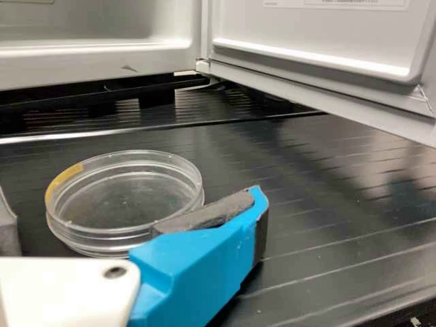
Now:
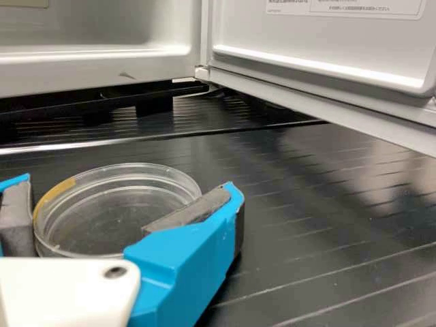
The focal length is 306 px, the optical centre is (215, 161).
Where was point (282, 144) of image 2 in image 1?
[280, 134]
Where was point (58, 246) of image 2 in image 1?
[70, 221]
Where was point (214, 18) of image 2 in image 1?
[214, 12]
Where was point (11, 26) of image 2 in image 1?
[16, 22]
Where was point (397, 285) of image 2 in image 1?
[381, 257]
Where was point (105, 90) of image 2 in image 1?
[108, 82]
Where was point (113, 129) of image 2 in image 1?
[117, 120]
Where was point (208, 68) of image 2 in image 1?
[209, 61]
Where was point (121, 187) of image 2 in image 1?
[126, 173]
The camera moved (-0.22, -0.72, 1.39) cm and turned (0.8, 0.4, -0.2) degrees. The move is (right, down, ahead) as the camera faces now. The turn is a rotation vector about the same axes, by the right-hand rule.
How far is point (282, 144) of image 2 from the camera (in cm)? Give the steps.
In image 1: (280, 134)
Lens distortion: small
With the camera's turn undone = (280, 134) rotated by (-0.8, -0.4, 0.2) degrees = (278, 139)
Shift in y = 139 − 144 = -5 px, too small to triangulate
Depth by eye ≈ 32.4 cm
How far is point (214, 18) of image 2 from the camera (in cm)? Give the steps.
In image 1: (214, 12)
Lens distortion: small
With the camera's turn undone = (214, 12) rotated by (-0.8, -0.4, 0.2) degrees = (212, 17)
Shift in x = 212 − 214 = -2 px, too small to triangulate
Depth by eye ≈ 39.0 cm
